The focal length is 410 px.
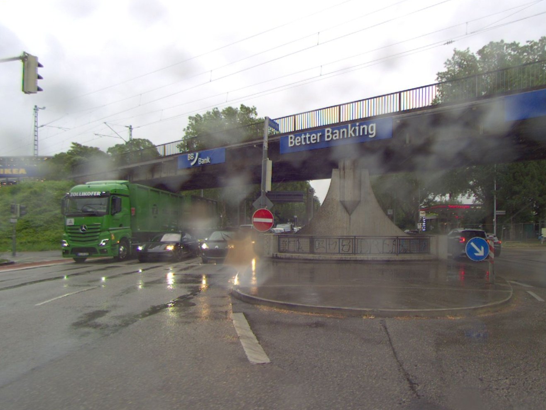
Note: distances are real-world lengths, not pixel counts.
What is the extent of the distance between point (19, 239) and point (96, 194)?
524 inches

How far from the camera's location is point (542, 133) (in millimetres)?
16560

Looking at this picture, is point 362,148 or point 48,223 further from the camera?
point 48,223

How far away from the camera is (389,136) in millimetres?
19455

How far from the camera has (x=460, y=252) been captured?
10.4 meters

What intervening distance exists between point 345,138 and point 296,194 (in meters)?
9.56

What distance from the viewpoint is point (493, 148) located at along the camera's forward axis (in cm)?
2005

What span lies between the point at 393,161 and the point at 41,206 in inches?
1142

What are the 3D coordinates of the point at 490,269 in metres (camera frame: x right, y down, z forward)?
(5.61, 1.60, 10.19)

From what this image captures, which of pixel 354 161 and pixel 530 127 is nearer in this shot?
pixel 530 127

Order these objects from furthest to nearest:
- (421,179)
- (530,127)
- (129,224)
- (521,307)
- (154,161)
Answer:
(421,179) > (154,161) > (129,224) > (530,127) > (521,307)

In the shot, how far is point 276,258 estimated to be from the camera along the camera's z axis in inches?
428

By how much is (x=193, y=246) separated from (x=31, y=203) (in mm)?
31973

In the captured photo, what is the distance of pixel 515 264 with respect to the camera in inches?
386

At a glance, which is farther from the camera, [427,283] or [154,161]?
[154,161]

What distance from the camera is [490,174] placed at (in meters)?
41.0

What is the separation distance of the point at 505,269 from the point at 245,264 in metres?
6.63

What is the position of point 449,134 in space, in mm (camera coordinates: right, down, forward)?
(7669, -2947, 17479)

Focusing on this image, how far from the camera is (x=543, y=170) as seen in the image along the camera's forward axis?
3830 cm

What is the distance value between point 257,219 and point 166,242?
32.6 feet

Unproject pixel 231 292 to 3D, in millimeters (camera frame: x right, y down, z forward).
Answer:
(-1055, 2161, 10549)

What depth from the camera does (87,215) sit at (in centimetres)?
1936

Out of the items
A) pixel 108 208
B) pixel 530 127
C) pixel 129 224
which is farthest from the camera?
pixel 129 224
